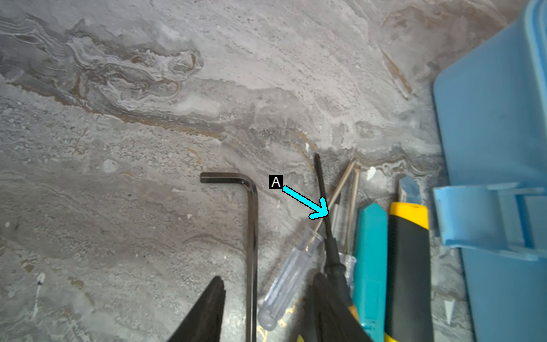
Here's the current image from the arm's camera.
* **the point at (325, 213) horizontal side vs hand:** right
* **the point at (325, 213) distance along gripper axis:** 2.5 inches
